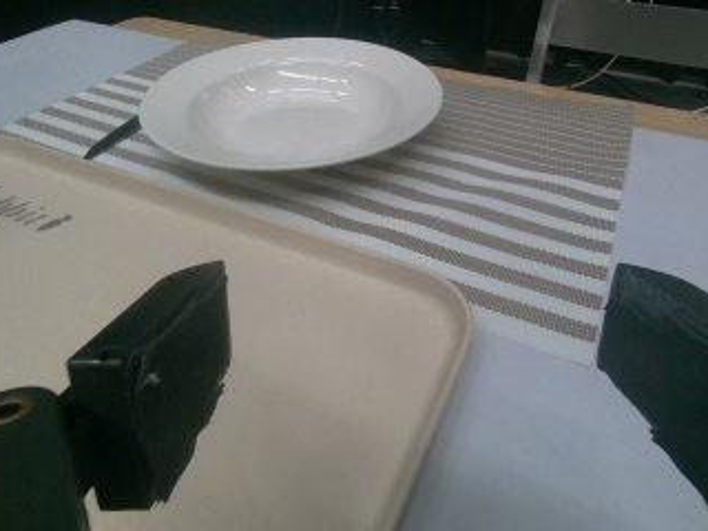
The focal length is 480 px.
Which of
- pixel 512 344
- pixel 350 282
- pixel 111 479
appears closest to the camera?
pixel 111 479

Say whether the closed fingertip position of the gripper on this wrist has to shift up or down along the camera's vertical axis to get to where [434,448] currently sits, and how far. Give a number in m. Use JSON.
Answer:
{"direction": "down", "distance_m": 0.065}

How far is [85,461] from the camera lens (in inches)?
2.64

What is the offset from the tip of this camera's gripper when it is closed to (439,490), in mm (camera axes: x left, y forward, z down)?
(-20, 64, 76)

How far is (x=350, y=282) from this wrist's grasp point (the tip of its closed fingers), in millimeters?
139

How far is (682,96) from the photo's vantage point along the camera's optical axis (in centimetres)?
173.5

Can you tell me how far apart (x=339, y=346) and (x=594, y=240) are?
0.531 feet

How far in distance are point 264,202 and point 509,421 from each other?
195 mm

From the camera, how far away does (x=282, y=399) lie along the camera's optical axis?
203mm

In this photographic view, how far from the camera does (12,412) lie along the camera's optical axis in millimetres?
63

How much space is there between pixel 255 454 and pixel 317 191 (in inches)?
6.94

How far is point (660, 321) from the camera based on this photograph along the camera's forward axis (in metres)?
0.07

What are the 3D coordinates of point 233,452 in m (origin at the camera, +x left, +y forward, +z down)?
(0.047, 0.187, 0.072)

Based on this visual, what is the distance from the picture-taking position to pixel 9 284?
25.7 cm

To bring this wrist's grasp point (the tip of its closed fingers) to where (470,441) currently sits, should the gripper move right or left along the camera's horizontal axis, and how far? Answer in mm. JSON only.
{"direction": "right", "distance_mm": 34}

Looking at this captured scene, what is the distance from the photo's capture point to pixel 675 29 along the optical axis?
134.7cm

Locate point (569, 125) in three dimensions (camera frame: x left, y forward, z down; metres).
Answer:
(-0.170, 0.374, -0.111)

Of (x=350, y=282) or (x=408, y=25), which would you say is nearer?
(x=350, y=282)

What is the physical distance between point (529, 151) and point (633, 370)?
29.2 centimetres

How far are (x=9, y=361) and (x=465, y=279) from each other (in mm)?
220

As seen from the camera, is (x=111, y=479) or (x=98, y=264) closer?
(x=111, y=479)

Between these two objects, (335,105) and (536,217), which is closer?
(536,217)

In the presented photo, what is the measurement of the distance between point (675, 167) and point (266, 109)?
1.002 feet

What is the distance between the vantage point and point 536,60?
157.1 cm

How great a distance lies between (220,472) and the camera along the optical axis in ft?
0.59

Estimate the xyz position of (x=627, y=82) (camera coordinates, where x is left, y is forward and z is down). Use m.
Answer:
(-1.059, 1.825, -0.708)

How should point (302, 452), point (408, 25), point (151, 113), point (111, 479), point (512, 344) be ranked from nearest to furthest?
point (111, 479)
point (302, 452)
point (512, 344)
point (151, 113)
point (408, 25)
